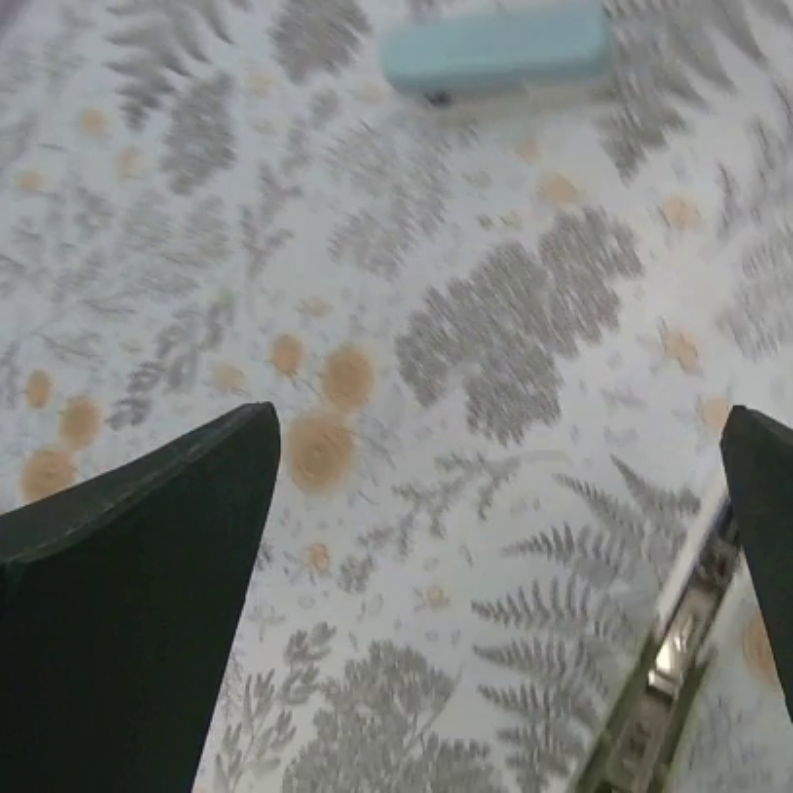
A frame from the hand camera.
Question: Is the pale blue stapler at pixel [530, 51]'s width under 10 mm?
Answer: No

